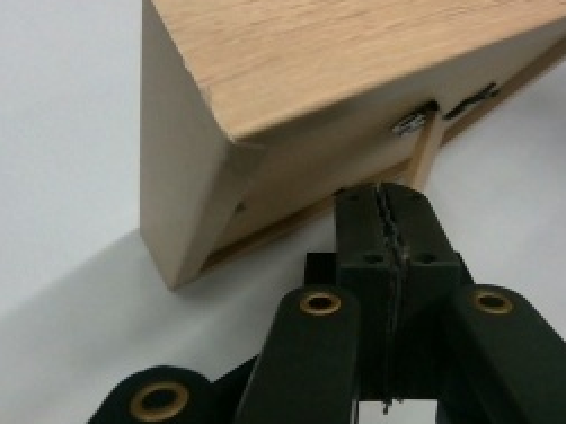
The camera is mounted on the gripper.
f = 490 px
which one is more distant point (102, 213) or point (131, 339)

point (102, 213)

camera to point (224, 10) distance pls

0.069 meters

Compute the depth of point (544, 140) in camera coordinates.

0.229 meters

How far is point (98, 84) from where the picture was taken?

0.235 meters

